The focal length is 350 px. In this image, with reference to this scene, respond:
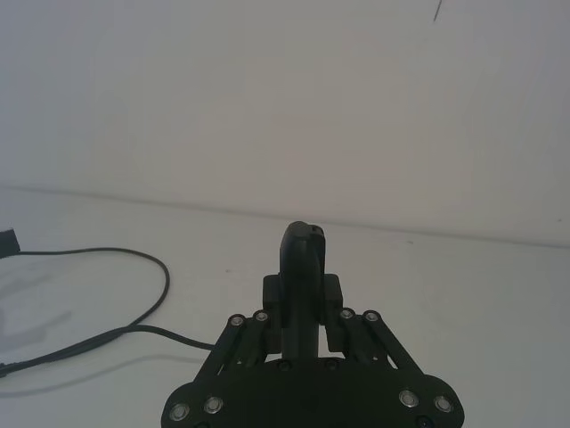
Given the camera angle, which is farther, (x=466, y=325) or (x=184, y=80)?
(x=184, y=80)

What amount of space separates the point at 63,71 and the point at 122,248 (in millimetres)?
337

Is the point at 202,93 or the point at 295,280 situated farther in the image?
the point at 202,93

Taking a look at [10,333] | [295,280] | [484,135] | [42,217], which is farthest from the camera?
[42,217]

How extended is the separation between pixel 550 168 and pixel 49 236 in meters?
0.788

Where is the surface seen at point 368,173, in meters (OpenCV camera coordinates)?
(0.135, -0.065, 0.572)

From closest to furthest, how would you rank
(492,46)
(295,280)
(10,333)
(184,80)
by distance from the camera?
(295,280) → (10,333) → (492,46) → (184,80)

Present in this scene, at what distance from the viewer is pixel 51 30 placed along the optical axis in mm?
580

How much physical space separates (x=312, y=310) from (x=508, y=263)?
1.545 ft

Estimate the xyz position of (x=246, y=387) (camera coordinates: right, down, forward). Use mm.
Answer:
(-12, 52, 105)

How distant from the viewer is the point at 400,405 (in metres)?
0.098

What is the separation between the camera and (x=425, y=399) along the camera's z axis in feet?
0.325

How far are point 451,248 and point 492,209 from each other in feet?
0.311

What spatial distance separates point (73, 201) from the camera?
69.5cm

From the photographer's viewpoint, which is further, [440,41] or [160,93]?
[160,93]

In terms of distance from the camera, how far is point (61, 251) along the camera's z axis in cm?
53.2

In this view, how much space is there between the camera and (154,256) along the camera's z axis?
52.1 centimetres

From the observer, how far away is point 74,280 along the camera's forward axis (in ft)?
1.534

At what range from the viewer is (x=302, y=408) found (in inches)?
3.83

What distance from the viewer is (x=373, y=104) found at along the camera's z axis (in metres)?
0.527

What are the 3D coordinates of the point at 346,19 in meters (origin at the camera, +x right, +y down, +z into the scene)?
(0.085, -0.271, 0.488)

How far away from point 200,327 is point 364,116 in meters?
0.379

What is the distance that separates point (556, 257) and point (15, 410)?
26.98 inches
